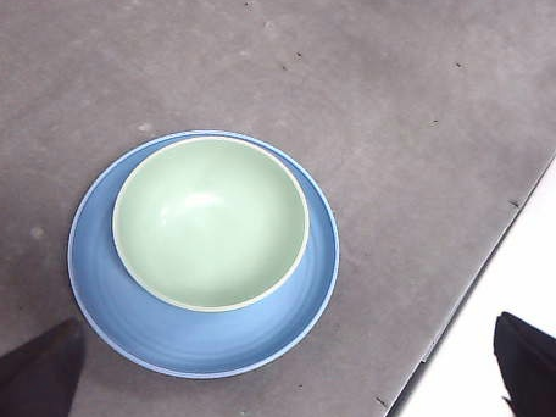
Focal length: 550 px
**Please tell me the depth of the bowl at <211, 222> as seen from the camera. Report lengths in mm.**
Approximately 445 mm.

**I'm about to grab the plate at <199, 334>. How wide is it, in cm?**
It's about 20 cm across.

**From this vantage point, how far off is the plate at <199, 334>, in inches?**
Depth: 16 in.

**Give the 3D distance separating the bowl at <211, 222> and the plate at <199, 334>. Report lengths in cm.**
Roughly 9 cm in a straight line.

